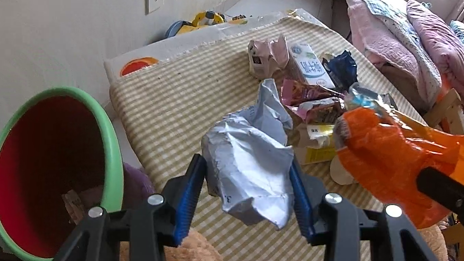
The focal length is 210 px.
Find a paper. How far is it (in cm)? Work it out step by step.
Location: (247, 154)
Edge pixels: (204, 157), (293, 153)
Apparent size = √((293 - 204)² + (157 - 153)²) = 89 px
Physical size ≈ 4.6 cm
Distance = focal length · physical size / apparent size = 210 · 4.6 / 89 = 10.9 cm
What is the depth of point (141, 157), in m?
0.231
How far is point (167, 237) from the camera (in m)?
0.063
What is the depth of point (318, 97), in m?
0.294
